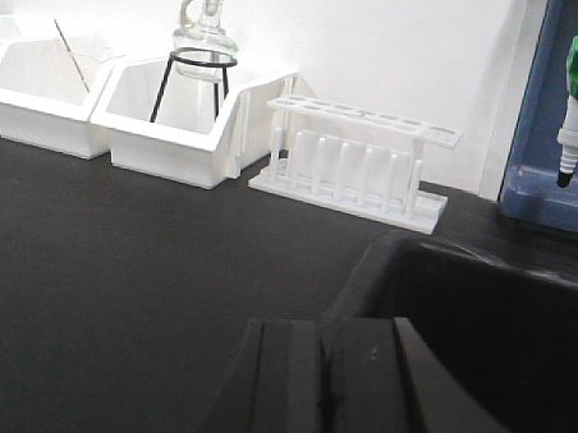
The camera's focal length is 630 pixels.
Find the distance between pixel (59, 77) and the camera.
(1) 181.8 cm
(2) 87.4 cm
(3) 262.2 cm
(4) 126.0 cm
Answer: 2
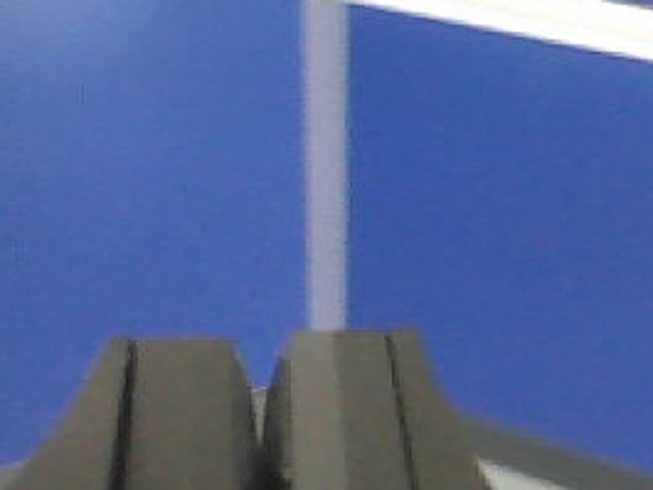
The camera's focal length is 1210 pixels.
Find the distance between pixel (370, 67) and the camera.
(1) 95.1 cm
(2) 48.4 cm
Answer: 1
